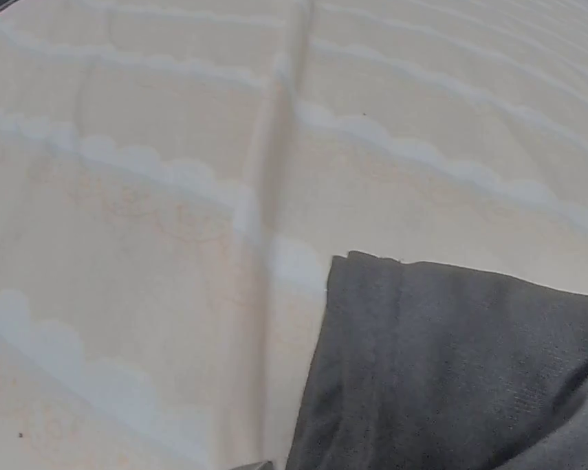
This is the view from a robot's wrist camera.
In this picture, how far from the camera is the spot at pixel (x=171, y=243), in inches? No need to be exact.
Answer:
Roughly 5 inches from the viewpoint.
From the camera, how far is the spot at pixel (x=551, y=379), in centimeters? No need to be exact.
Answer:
Its depth is about 8 centimeters.
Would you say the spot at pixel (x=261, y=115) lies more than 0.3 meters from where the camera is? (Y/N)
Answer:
N
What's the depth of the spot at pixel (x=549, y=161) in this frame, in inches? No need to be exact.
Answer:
Looks like 6 inches.
